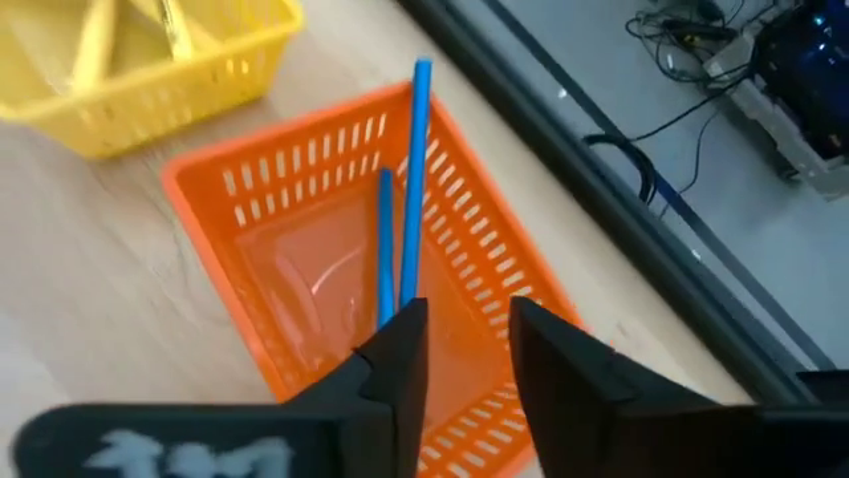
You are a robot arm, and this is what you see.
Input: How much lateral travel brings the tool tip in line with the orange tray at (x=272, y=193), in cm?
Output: Left by 7.9 cm
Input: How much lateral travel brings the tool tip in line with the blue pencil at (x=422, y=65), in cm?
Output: Left by 1.3 cm
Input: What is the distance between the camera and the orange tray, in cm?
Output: About 18.8 cm
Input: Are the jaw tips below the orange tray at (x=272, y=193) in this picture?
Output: Yes
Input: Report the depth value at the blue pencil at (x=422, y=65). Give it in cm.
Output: About 18.3 cm
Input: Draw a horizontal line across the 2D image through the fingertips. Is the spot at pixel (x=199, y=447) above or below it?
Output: Below
